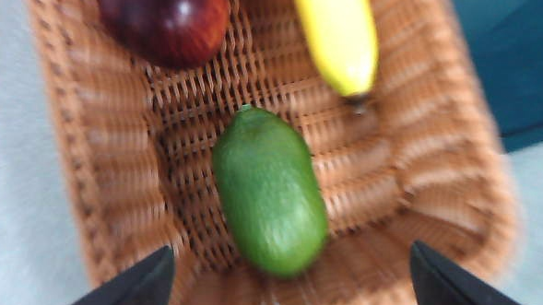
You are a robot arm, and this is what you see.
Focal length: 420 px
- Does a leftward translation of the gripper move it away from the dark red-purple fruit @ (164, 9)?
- No.
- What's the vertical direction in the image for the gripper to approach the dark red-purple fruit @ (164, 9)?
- Up.
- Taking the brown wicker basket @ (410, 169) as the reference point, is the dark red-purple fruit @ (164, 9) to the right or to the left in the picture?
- Left.
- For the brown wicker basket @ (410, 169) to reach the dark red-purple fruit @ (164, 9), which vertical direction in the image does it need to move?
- Up.
